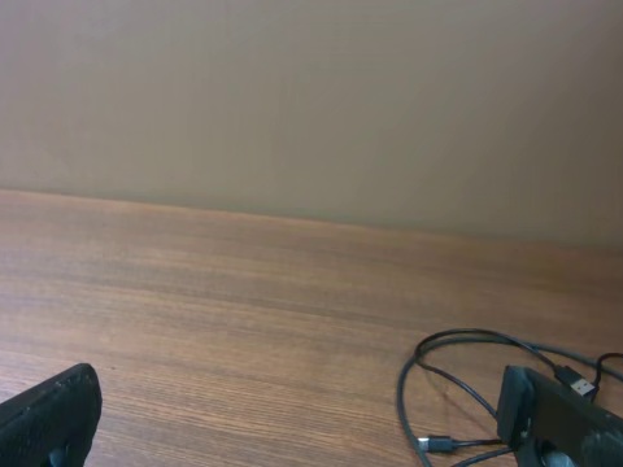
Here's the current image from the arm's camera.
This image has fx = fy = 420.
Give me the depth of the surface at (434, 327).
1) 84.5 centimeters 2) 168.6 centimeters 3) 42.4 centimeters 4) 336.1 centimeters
3)
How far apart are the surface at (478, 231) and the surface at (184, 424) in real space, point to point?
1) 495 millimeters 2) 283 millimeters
1)
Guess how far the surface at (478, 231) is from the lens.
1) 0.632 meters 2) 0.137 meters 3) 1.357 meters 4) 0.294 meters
1)
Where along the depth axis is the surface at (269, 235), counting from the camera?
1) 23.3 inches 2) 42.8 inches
1)
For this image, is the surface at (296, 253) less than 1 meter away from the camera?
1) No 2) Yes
2)
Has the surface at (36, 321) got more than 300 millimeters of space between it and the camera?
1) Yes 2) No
1)
